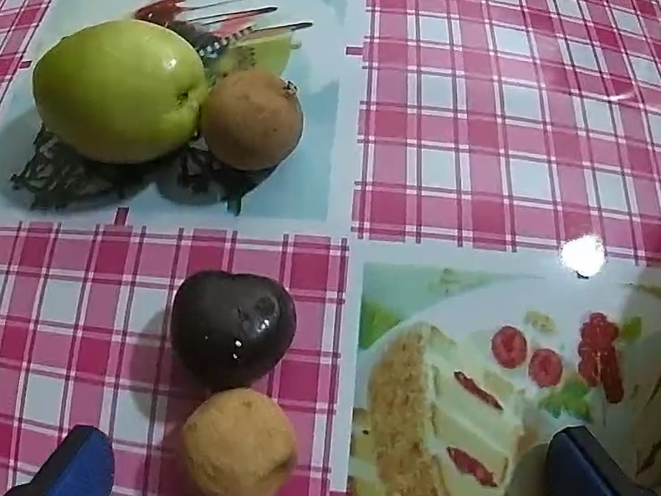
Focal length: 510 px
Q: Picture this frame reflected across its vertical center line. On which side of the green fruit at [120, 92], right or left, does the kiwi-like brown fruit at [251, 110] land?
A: Left.
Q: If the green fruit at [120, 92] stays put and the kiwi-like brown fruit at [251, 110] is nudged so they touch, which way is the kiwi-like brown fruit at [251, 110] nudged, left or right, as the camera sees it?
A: Left.
